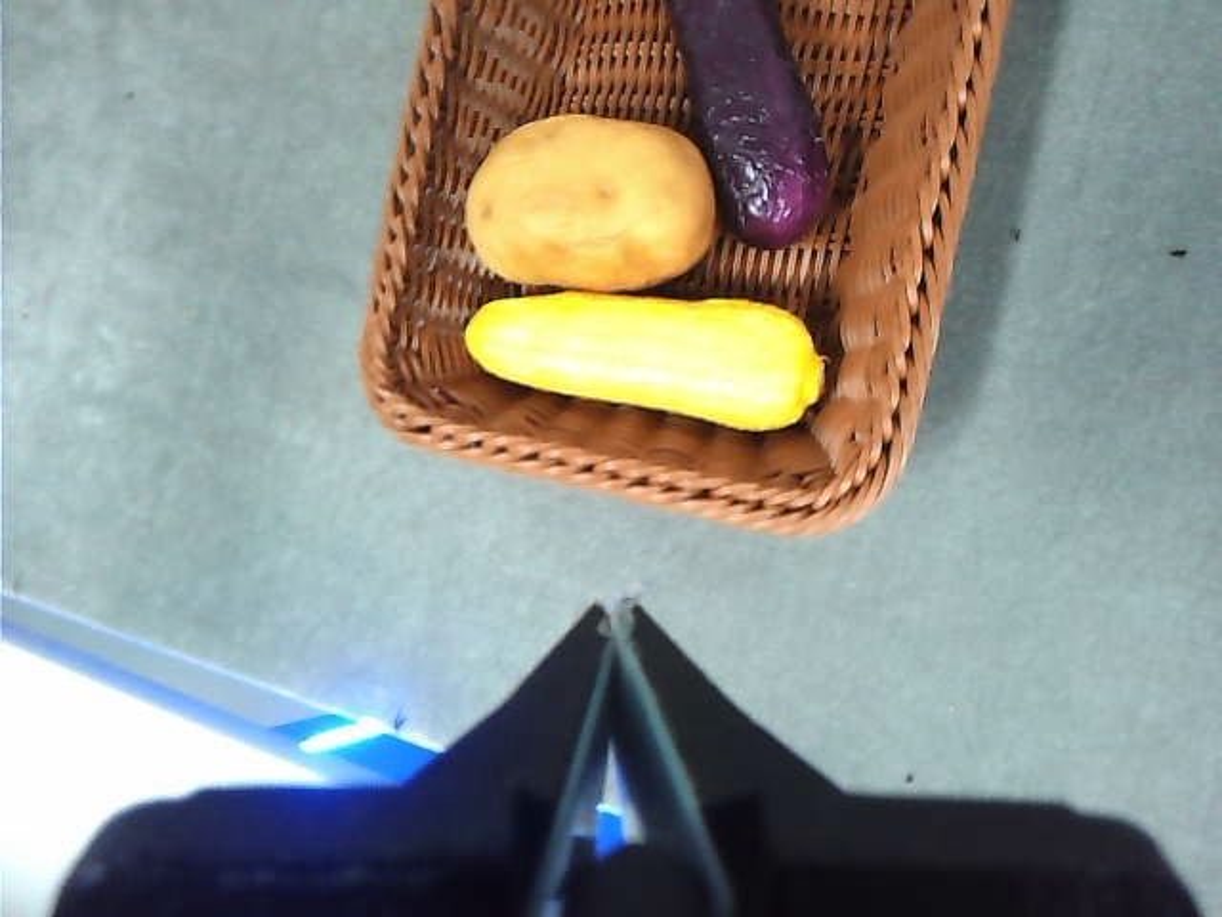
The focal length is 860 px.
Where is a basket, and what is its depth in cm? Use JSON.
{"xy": [900, 287], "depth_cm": 26.6}
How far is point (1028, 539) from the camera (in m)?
0.311
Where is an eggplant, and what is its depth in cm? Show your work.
Location: (749, 109)
Opposite edges: (696, 131), (812, 102)
Size in pixels = √((812 - 696)² + (131 - 102)²) = 120 px
True size ≈ 4.0 cm
Depth = focal length · true size / size in pixels = 860 · 4.0 / 120 = 28.7 cm
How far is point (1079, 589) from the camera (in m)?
0.306
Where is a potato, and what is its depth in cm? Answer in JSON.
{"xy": [589, 203], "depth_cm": 28.3}
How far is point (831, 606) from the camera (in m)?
0.329
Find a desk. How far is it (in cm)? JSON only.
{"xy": [189, 384], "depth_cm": 40.8}
